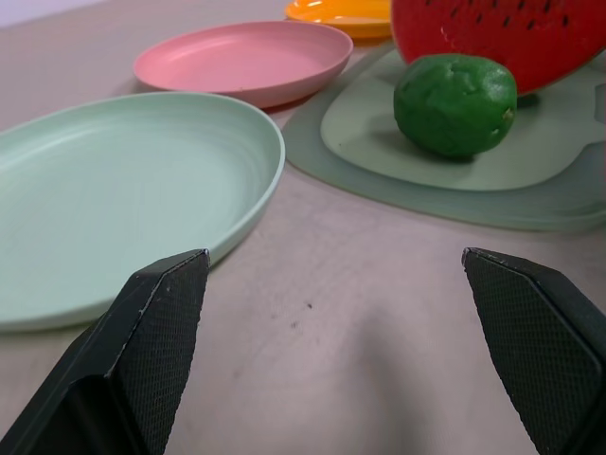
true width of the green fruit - 6.2 cm
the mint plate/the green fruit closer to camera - the green fruit
